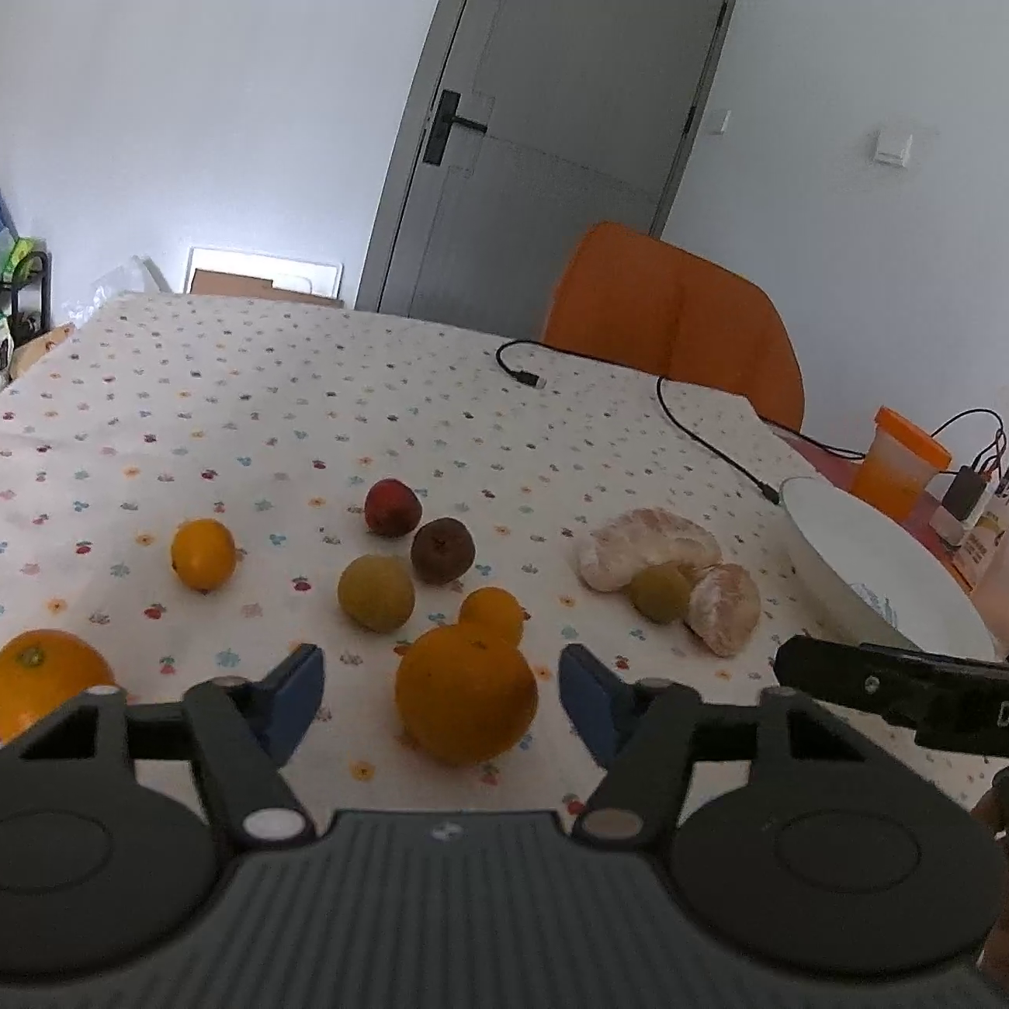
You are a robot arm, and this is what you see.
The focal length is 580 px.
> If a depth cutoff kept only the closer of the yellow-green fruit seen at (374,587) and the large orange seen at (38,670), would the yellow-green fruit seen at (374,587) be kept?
No
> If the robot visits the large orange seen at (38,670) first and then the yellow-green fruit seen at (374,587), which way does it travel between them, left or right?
Right
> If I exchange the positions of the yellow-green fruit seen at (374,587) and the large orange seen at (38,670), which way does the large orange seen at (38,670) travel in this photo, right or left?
Right
